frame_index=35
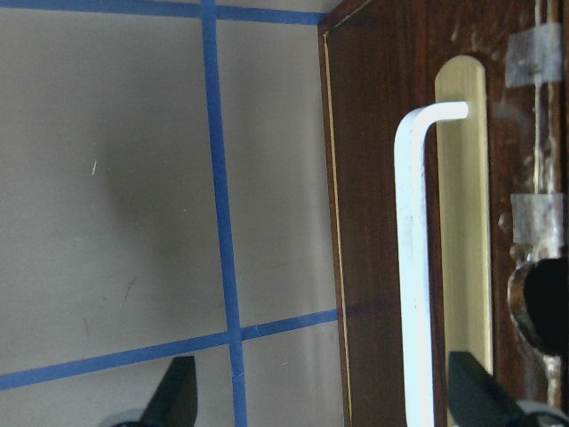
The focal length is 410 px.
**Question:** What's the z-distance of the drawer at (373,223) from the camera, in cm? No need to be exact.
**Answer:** 28 cm.

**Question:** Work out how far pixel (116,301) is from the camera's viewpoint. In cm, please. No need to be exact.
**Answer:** 29 cm.

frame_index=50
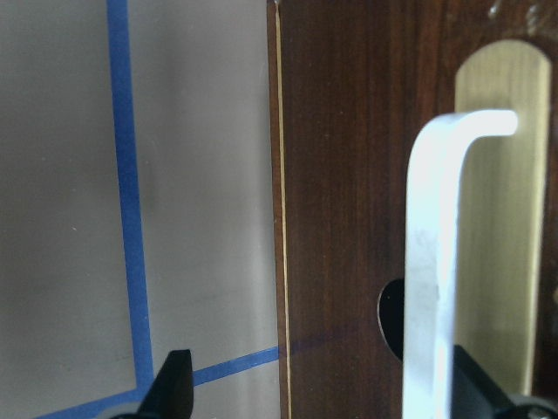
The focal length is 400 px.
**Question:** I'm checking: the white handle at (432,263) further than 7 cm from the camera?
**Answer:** Yes.

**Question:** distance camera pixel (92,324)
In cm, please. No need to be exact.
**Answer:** 22 cm.

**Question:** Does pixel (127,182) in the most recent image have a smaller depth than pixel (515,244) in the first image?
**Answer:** No.

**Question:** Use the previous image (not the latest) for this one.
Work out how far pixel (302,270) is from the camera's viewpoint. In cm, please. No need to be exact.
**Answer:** 34 cm.

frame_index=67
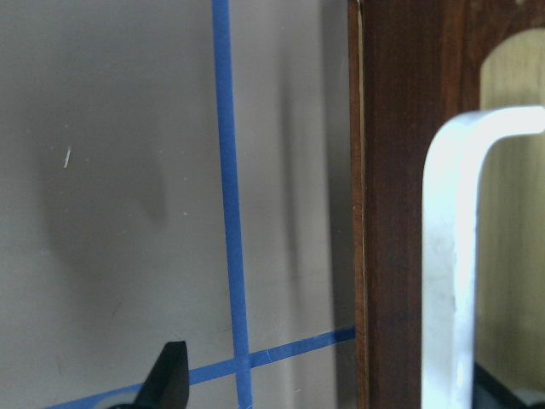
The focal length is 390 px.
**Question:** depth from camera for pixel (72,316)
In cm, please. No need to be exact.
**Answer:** 21 cm.

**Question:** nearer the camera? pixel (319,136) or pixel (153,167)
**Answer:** Pixel (153,167).

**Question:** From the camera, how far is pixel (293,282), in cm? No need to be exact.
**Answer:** 26 cm.

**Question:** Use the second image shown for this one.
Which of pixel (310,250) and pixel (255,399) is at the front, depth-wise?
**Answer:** Pixel (310,250).

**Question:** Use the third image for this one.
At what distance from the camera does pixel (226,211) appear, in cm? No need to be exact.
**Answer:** 24 cm.

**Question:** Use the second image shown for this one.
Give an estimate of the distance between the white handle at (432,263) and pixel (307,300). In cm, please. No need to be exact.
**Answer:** 14 cm.

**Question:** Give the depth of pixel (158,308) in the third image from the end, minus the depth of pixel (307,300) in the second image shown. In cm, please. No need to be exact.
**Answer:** 6 cm.

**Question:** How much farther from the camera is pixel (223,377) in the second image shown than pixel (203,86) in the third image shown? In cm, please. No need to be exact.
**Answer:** 4 cm.

